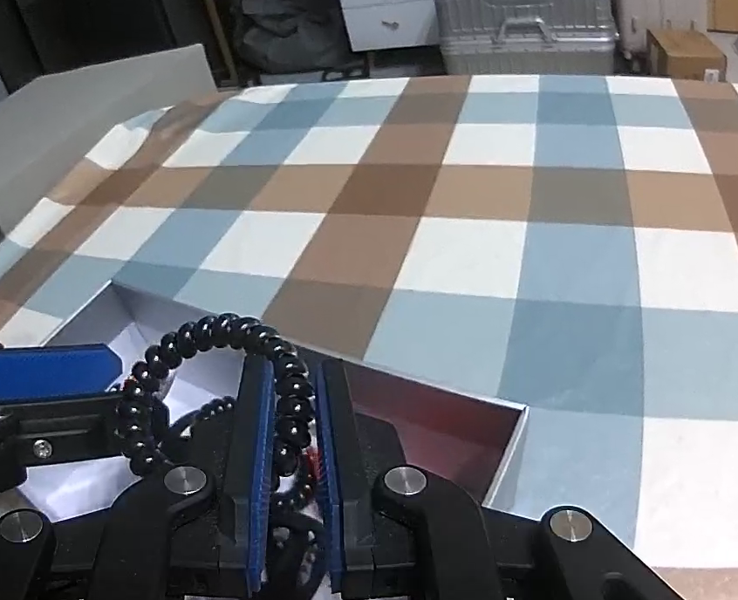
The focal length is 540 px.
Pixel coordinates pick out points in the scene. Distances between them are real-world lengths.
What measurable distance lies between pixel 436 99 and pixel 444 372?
293 millimetres

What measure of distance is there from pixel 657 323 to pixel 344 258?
0.173m

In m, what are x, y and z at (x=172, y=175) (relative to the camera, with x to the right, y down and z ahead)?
(-0.167, -0.105, 0.429)

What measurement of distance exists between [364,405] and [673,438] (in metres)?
0.125

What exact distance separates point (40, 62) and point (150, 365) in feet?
8.812

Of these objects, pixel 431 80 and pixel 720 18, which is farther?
pixel 720 18

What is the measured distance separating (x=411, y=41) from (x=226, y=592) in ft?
5.662

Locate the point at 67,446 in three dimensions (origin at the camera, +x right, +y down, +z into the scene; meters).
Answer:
(-0.075, 0.040, 0.118)

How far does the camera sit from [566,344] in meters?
0.231

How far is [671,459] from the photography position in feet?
0.585

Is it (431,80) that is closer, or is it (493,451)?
(493,451)

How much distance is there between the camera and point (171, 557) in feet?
0.219

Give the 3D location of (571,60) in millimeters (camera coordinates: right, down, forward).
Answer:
(533, -582, 1200)

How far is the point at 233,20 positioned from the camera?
186.4 centimetres

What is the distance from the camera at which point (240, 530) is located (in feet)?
0.241

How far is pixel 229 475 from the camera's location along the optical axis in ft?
0.266

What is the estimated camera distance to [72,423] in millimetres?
121

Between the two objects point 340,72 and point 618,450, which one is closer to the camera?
point 618,450

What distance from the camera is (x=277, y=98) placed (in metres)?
0.514

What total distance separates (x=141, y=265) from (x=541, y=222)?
0.836ft

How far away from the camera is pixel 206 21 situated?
1.843 metres

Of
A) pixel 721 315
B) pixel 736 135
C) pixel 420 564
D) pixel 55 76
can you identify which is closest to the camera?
pixel 420 564

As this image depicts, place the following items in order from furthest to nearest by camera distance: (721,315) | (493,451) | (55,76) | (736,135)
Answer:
(55,76) > (736,135) > (721,315) > (493,451)
